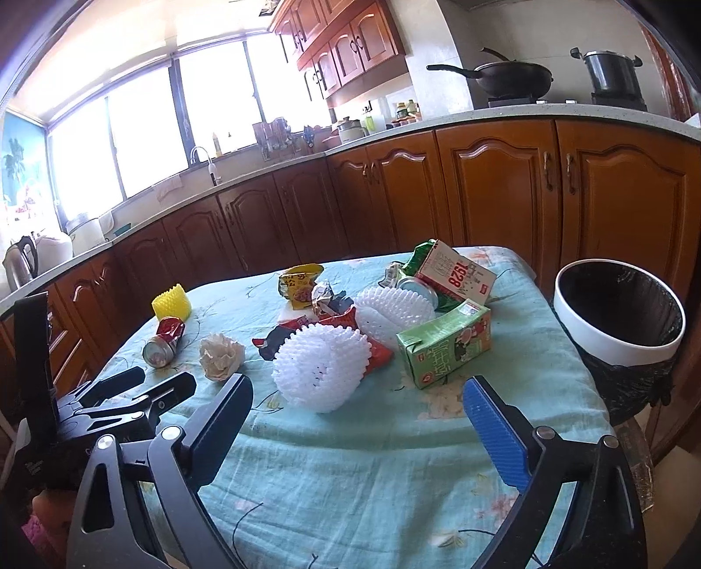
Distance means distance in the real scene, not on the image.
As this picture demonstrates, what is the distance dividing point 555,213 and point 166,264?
5.825 ft

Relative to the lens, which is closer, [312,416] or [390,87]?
[312,416]

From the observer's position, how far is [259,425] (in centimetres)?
22.5

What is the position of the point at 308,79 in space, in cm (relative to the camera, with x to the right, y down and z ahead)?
(-39.1, -181.8, 164.0)

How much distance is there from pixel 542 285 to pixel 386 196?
824 millimetres

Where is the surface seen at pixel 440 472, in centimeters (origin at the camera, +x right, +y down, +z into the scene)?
(5.8, 11.9, 15.3)

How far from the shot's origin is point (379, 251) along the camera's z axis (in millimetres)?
1523

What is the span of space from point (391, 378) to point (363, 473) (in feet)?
0.34

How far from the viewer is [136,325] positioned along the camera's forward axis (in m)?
1.23

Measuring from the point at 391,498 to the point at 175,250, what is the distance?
1584mm

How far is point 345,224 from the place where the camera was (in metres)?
1.72

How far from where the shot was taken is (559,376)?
182mm

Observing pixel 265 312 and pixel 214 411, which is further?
pixel 265 312

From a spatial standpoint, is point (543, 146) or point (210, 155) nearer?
point (543, 146)

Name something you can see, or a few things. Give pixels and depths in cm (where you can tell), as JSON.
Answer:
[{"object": "black liner", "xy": [617, 314]}, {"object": "red-white carton", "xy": [455, 271], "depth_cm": 29.2}, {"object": "green carton", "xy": [446, 344], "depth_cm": 21.7}]

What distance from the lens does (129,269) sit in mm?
1127

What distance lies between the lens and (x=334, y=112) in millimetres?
2045

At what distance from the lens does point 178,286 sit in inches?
19.71
